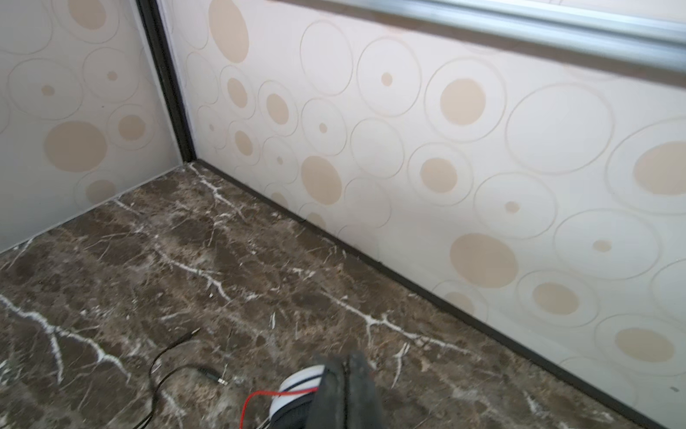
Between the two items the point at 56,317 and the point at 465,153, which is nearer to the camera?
the point at 465,153

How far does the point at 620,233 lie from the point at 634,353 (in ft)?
0.620

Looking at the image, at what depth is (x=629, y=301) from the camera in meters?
0.388

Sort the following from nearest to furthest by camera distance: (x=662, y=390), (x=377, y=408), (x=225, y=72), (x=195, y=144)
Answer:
(x=377, y=408) → (x=662, y=390) → (x=225, y=72) → (x=195, y=144)

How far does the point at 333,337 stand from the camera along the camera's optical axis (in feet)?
1.563

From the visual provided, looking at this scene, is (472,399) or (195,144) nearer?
(472,399)

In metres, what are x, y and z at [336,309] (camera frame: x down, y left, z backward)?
(0.151, 0.011, -0.511)

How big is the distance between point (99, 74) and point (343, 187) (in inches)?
21.62

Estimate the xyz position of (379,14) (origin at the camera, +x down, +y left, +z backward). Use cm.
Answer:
(-25.0, -5.0, -37.9)

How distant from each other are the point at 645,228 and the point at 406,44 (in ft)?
1.162

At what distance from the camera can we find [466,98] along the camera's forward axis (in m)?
0.374

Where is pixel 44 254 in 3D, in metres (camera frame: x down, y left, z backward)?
(0.067, 0.540, -0.540)

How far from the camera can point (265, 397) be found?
0.409 metres

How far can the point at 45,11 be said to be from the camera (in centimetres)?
49.6

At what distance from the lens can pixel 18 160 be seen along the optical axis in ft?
1.808

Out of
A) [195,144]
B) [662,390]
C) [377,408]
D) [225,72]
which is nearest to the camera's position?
[377,408]

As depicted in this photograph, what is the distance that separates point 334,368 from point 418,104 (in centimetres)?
39.5

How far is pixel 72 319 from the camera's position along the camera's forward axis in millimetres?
463

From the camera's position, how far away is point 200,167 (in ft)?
2.507

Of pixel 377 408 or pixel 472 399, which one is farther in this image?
pixel 472 399

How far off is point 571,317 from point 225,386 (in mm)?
515

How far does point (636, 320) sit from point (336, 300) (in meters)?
0.427

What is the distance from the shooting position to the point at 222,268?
0.549 meters
